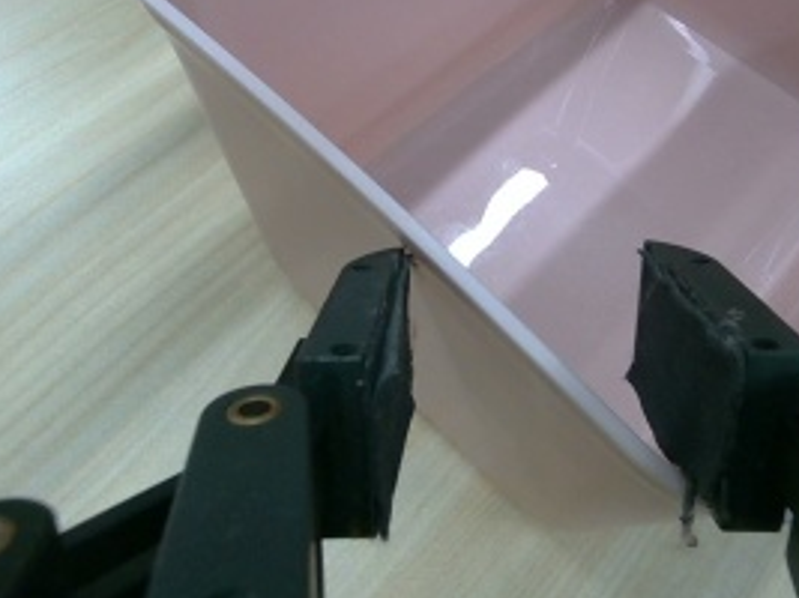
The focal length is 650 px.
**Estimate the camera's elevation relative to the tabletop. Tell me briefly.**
The lens's height over the tabletop is 8.4 inches.

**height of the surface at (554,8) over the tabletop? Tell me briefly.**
The surface at (554,8) is 0.6 inches above the tabletop.

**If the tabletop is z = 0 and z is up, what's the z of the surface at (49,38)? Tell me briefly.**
Relative to the tabletop, the height of the surface at (49,38) is 0.0 inches.

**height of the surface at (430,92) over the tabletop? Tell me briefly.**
Measured up from the tabletop, the surface at (430,92) is at 0.6 inches.

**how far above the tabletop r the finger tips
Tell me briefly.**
To bring its tips level with the tabletop, the hand must descend 4.3 inches.

